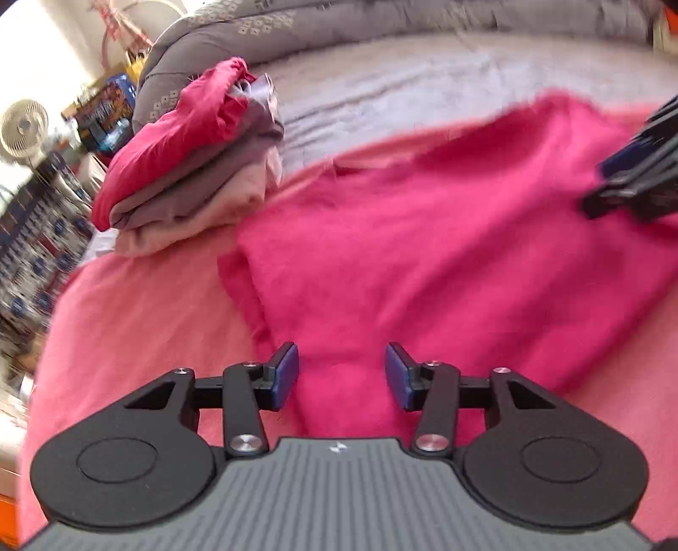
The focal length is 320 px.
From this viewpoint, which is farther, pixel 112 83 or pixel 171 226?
pixel 112 83

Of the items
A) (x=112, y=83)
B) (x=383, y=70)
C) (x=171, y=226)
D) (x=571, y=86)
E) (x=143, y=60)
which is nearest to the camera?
(x=171, y=226)

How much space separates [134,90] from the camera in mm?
1276

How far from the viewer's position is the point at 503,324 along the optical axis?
0.156 meters

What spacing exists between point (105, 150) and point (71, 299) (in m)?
1.355

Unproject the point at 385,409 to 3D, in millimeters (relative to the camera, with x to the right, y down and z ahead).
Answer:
(21, 64, 141)

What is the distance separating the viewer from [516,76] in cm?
36.8

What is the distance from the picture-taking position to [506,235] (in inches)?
7.07

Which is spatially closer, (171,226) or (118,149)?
(171,226)

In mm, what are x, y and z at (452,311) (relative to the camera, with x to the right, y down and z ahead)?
(62, 20, 168)

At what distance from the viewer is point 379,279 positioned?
7.46 inches

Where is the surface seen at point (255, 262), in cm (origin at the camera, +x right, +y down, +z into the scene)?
(-5.7, -0.9, 20.7)

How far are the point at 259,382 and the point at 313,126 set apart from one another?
366mm

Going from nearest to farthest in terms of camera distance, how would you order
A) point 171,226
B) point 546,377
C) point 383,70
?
point 546,377 < point 171,226 < point 383,70

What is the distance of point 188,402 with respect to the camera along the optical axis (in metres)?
0.079

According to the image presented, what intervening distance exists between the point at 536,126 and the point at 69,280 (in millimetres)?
619

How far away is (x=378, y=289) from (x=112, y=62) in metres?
2.507

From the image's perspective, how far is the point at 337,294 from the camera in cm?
18.8

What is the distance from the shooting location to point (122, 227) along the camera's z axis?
0.264m

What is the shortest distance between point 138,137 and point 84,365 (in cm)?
27.0

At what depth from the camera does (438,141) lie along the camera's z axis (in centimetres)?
29.0

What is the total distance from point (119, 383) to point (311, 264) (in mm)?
204
